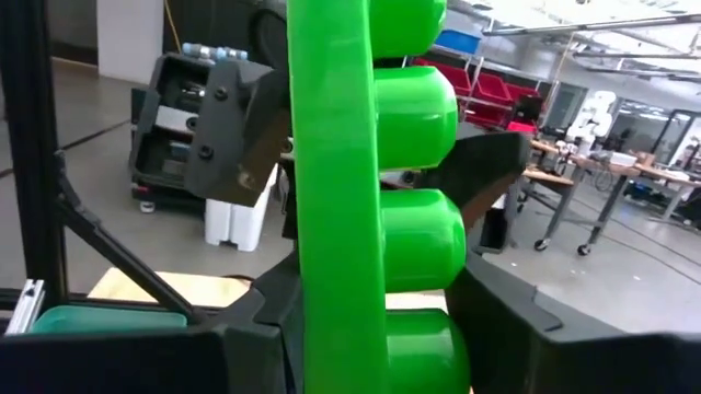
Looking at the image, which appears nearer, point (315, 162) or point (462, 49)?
point (315, 162)

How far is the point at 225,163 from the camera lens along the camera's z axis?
0.468 ft

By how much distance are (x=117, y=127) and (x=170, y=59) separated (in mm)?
4515

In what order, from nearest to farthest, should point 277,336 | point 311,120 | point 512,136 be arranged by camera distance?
point 277,336
point 311,120
point 512,136

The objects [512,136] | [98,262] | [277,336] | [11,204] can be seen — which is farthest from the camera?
[11,204]

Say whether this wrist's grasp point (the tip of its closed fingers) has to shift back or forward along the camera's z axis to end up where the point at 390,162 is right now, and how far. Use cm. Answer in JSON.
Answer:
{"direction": "back", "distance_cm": 1.8}

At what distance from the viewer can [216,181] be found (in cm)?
14.2

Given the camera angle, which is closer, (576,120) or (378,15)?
(378,15)

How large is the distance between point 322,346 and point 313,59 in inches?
2.55

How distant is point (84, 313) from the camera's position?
1.675ft

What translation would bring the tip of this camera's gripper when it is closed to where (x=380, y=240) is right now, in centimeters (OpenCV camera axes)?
(-0.4, -0.9, -2.9)

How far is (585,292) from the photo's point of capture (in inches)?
114.01

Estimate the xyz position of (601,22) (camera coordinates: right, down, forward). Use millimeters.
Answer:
(3094, -2196, 4342)

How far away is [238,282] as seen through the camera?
0.738m

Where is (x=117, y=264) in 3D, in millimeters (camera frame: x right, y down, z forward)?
(-332, 92, 497)

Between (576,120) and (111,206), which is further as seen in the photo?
(576,120)

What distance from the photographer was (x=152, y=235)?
2.247 m

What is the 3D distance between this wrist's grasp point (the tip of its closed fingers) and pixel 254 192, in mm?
63

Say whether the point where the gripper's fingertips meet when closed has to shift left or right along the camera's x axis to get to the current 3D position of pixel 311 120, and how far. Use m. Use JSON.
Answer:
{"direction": "left", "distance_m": 0.020}

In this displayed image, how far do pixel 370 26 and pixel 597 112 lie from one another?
3.776 metres

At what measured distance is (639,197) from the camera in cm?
549.5

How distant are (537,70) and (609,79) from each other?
917 mm

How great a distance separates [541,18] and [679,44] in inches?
64.15

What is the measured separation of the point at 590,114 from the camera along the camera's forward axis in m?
3.131

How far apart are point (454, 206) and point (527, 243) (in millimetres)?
3906

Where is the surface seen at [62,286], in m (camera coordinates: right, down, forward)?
(-0.416, 0.125, 0.504)

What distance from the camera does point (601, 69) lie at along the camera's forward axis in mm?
4565
